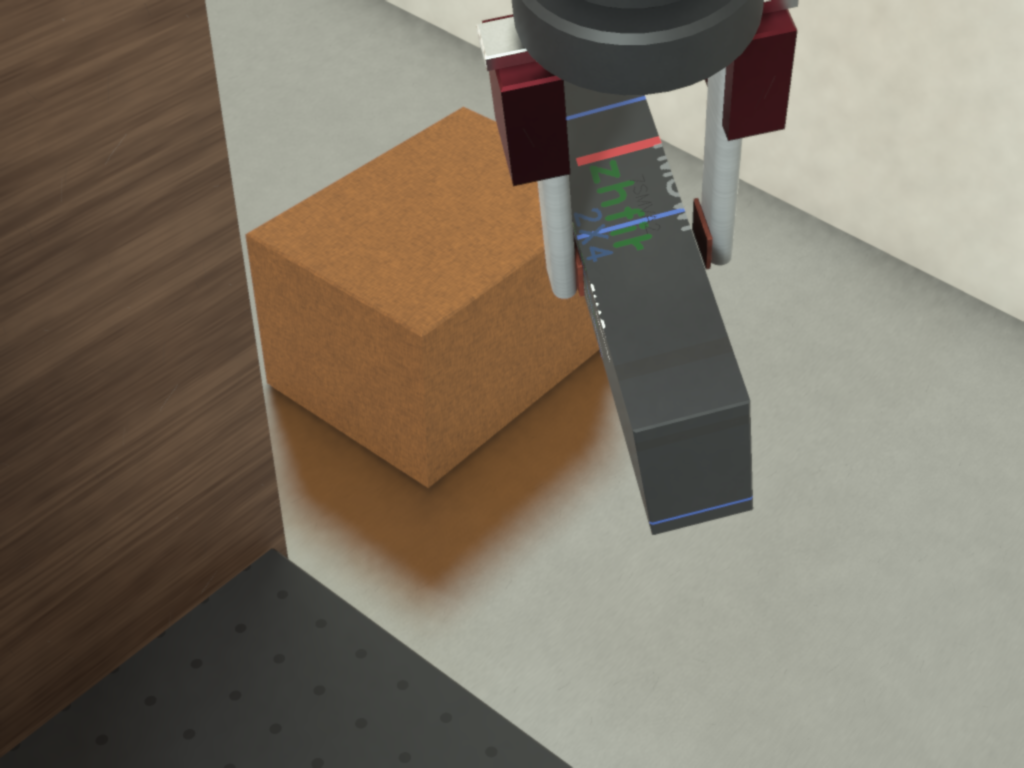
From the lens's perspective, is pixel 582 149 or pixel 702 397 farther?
pixel 582 149

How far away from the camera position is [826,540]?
7.020 ft

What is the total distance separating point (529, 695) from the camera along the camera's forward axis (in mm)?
1916

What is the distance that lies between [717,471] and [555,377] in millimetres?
1892

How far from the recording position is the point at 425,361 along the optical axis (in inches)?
79.75

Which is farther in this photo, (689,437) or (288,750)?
(288,750)

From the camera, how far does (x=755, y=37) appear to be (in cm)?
41.1

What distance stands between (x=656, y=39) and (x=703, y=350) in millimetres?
127

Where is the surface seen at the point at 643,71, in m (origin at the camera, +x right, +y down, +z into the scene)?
(0.037, -0.089, 0.383)

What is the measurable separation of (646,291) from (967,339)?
218.1 cm

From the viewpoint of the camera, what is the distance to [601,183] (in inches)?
20.06

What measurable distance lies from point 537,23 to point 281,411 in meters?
2.003

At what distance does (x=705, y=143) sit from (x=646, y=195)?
0.034 meters

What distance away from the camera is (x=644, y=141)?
1.694 ft

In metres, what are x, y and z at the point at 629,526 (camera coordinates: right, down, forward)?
(0.188, 0.228, 2.156)

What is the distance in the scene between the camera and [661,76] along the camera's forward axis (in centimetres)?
38.5

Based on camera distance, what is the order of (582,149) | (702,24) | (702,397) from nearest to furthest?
(702,24) < (702,397) < (582,149)

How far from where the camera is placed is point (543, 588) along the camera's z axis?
6.758 ft

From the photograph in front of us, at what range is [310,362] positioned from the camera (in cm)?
224.7

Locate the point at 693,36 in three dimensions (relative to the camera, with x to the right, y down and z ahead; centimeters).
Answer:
(5.0, -9.7, 37.5)

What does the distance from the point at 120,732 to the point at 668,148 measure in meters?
2.394

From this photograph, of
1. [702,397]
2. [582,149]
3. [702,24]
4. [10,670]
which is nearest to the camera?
[702,24]
